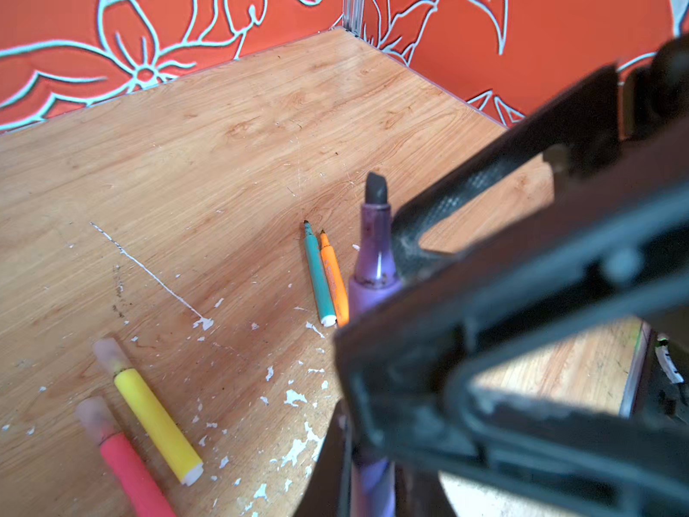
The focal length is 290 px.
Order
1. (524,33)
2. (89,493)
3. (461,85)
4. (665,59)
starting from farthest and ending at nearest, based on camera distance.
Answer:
(461,85) → (524,33) → (89,493) → (665,59)

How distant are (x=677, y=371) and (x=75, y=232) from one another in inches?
25.13

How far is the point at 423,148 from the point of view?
1.459ft

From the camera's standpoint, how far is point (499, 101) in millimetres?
554

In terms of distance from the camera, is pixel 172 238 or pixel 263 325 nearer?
pixel 263 325

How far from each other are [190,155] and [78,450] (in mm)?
304

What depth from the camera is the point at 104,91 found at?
1.503 ft

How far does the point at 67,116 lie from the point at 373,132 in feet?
1.366

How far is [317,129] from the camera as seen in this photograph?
0.447 metres

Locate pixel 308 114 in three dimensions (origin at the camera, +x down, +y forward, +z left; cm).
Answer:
(-21.6, 46.3, 5.6)

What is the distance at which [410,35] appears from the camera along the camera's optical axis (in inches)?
24.01

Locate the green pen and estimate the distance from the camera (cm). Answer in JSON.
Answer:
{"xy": [320, 277], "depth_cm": 30.6}

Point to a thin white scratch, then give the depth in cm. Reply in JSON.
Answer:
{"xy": [145, 269], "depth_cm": 31.2}

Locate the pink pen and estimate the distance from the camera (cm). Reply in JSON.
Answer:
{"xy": [128, 465], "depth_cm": 22.4}

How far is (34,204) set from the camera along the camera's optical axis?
34.1 cm

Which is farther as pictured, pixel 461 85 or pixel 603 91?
pixel 461 85

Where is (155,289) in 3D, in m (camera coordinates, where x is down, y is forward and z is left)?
(0.028, 0.301, 0.182)

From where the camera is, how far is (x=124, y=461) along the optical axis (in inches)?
8.86

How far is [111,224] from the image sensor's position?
0.335 m

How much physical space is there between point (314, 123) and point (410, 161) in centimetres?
16.1
